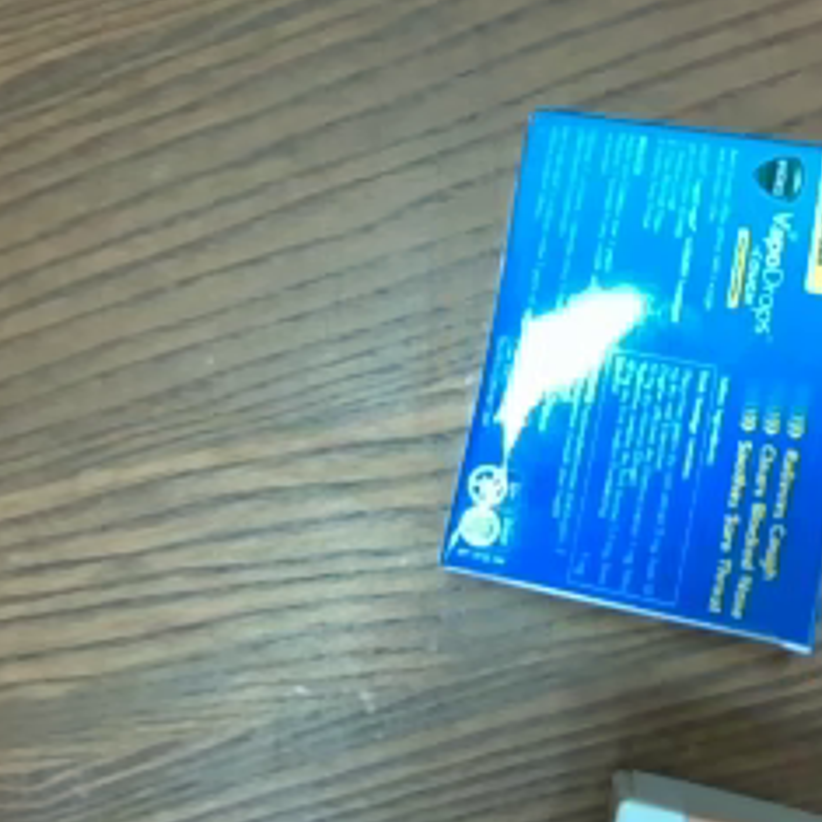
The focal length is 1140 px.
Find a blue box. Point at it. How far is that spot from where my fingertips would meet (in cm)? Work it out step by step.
Where the fingertips would meet: pixel (312, 776), depth ≈ 9.5 cm
Blue box: pixel (641, 505), depth ≈ 25.7 cm
Ahead = object depth − fingertip depth = 25.7 − 9.5 = 16.2 cm
Right of the fingertips ≈ 7.4 cm
Down from the fingertips ≈ -0.2 cm
Straight-line distance = √(ahead² + right² + down²) = √(16.2² + 7.4² + (-0.2)²) = 17.8 cm
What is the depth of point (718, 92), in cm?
29.6
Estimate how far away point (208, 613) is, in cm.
29.5
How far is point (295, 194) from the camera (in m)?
0.311
